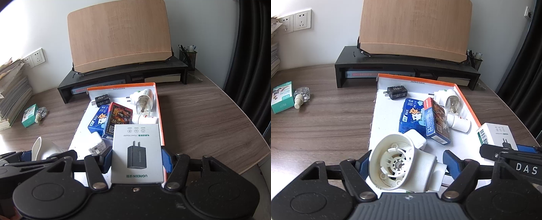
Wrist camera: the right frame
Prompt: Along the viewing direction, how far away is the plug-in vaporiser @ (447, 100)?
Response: About 13.8 in.

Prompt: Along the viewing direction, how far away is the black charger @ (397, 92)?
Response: About 14.7 in.

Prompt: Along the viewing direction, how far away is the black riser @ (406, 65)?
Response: About 15.8 in.

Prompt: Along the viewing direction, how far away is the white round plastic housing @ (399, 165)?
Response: About 4.7 in.

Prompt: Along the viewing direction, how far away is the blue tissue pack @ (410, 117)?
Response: About 11.2 in.

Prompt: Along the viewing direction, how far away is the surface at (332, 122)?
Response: About 11.2 in.

